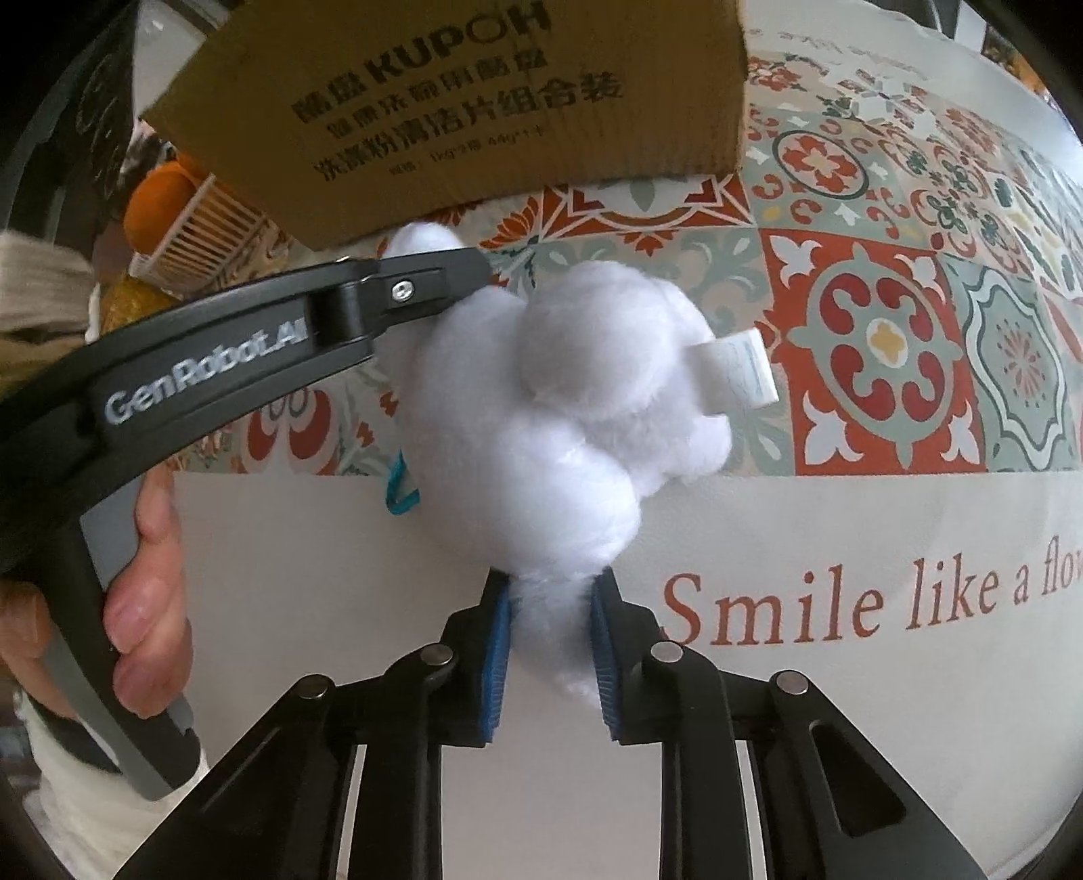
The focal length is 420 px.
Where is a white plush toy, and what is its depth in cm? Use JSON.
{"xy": [543, 413], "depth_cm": 9.2}
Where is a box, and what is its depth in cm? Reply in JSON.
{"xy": [321, 147], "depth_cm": 11.8}
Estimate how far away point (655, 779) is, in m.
0.115
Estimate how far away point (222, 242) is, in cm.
22.7
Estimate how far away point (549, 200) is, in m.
0.162
